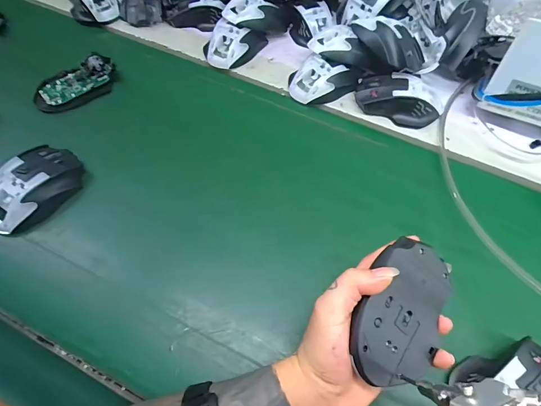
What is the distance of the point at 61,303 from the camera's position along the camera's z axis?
0.372 metres

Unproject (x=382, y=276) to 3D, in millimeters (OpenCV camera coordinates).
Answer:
(80, 53, 257)

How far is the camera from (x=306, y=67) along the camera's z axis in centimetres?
49.7

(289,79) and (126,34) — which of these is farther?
(126,34)

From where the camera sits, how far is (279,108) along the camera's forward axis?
1.626 feet

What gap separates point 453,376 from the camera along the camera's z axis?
33.4 centimetres

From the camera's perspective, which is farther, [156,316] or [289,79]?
[289,79]

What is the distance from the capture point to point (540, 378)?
1.010 ft

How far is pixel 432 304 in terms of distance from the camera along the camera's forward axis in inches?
11.22

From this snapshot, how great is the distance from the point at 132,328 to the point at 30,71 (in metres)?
0.409

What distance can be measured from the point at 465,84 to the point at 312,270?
36.7 cm

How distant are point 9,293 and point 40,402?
0.379 ft

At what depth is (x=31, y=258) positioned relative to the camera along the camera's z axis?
0.396 meters

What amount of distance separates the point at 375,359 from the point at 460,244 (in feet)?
0.721

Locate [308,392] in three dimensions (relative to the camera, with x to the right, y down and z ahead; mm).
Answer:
(28, 139, 262)

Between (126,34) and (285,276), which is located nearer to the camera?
(285,276)

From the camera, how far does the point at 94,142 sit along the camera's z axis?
0.467 metres

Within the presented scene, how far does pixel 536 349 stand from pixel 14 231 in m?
0.549

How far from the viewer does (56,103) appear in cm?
49.2

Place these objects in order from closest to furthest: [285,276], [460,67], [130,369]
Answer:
[130,369]
[285,276]
[460,67]

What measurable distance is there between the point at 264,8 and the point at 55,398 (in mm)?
545

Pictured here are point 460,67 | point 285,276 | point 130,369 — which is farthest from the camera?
point 460,67

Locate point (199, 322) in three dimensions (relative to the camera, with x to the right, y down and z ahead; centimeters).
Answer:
(-7.3, 12.3, 37.0)
